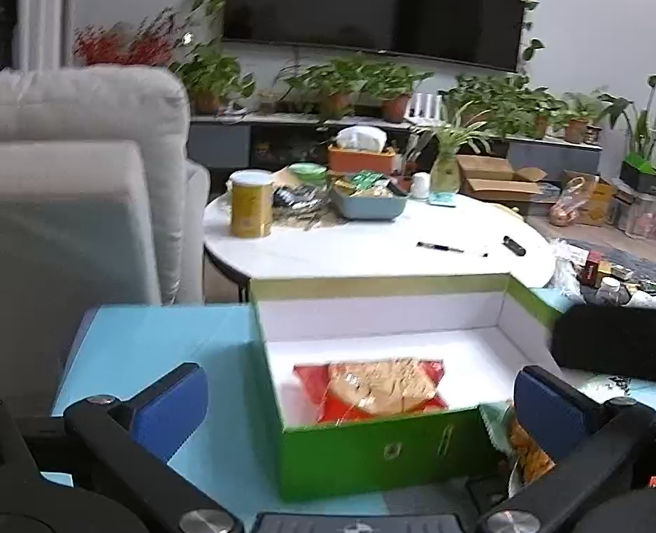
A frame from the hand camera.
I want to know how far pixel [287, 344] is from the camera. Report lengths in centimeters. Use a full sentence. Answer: Relative to the camera, pixel [287, 344] sits at a depth of 49.4 cm.
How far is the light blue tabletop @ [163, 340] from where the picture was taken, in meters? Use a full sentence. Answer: Looking through the camera, the light blue tabletop @ [163, 340] is about 0.485 m away.
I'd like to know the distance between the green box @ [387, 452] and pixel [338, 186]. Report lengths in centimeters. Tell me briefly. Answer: Straight-line distance, the green box @ [387, 452] to pixel [338, 186]: 90.0 cm.
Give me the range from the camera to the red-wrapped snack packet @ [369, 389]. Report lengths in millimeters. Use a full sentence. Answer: In camera coordinates, the red-wrapped snack packet @ [369, 389] has a depth of 347 mm.
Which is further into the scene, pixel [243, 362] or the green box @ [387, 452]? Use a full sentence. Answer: Seen from the camera, of pixel [243, 362] and the green box @ [387, 452] the further one is pixel [243, 362].
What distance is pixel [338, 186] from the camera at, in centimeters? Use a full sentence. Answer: In this image, the depth of pixel [338, 186] is roughly 116.7 cm.
